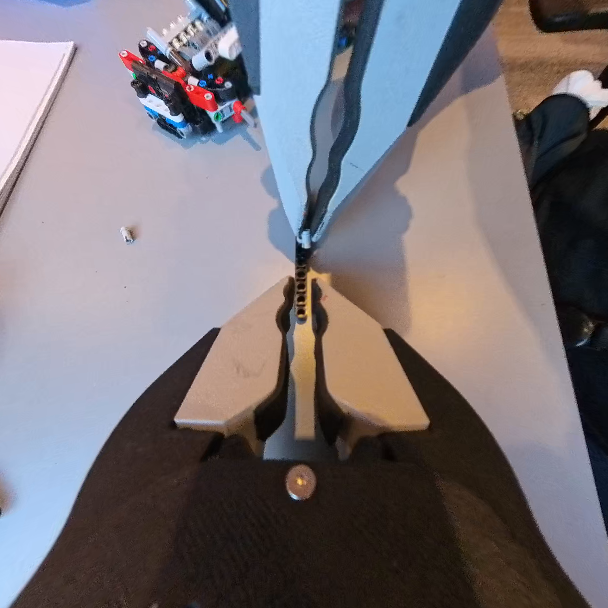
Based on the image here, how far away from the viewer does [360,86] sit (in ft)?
0.299

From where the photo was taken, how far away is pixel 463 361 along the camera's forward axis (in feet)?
0.480

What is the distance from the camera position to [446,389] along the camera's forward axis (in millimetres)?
73

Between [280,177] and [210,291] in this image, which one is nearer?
[280,177]

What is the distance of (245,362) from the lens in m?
0.081

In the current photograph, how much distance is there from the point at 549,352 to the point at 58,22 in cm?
47.9

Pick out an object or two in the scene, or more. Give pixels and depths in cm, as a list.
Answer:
- pale grey desk [164, 312]: 15.9 cm

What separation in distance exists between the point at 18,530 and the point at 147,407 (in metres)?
0.147

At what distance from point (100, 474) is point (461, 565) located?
7.0 cm

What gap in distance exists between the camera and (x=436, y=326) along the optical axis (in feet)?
0.499

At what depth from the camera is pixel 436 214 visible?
0.173 metres

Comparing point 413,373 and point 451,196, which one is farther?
point 451,196

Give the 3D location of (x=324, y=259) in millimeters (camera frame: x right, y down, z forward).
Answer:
(13, -29, 166)

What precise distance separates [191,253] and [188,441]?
0.137m

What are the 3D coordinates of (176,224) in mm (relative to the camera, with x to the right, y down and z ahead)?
(-88, -55, 176)

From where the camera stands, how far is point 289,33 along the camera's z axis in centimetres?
8.2

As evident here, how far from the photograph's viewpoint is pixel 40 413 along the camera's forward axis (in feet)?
0.472

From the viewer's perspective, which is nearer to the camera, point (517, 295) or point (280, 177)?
point (280, 177)
